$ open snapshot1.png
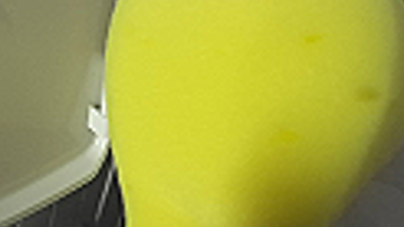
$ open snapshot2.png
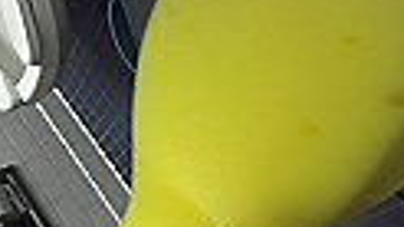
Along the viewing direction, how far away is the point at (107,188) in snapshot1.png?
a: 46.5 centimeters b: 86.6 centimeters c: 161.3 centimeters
b
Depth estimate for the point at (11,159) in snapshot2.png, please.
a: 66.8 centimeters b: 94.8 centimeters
b
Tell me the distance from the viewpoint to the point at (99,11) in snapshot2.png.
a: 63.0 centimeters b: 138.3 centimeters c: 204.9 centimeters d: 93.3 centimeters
d
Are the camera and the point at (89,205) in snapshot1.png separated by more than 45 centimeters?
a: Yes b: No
a
